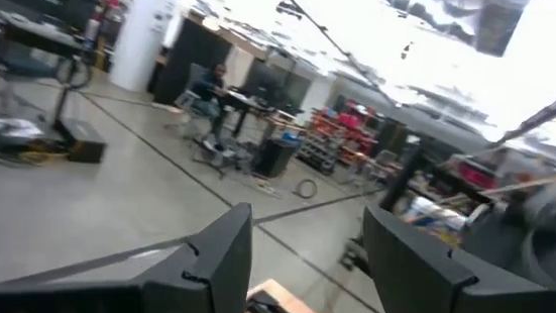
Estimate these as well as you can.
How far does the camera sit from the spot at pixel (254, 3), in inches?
The spot at pixel (254, 3) sits about 213.0 inches away.
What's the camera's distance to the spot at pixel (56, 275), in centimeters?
Looks like 170.2 centimeters.
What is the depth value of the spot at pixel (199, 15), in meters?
About 5.550 meters.
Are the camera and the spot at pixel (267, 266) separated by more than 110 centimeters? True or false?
True
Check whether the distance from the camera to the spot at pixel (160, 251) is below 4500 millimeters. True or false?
True
